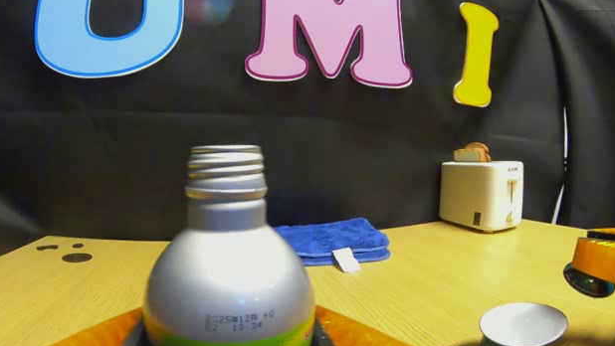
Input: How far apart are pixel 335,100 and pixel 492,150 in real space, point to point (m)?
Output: Approximately 0.480 metres.
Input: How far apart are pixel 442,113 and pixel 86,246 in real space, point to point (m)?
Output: Approximately 0.801 metres.
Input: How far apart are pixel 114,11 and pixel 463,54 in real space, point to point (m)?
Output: Approximately 0.754 metres.
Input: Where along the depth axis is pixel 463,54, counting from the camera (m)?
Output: Approximately 0.661 metres.
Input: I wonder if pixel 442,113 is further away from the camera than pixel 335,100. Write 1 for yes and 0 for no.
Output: 1
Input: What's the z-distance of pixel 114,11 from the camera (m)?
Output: Approximately 0.403 metres.
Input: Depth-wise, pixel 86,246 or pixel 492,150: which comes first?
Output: Pixel 86,246.
